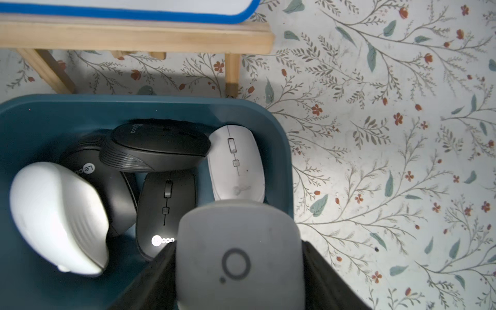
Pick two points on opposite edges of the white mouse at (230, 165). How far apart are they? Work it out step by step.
Physical size ≈ 5.8 cm
Opposite edges: (209, 169), (261, 161)
Size in the image = √((261 − 209)² + (169 − 161)²) = 53 px
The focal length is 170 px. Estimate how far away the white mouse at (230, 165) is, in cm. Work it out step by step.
Depth = focal length × physical size ÷ size in the image = 170 × 5.8 ÷ 53 = 18.6 cm
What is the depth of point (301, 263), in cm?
7.6
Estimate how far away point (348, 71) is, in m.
0.244
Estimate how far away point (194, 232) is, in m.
0.072
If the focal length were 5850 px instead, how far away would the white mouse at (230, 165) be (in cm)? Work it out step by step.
Depth = focal length × physical size ÷ size in the image = 5850 × 5.8 ÷ 53 = 640.2 cm
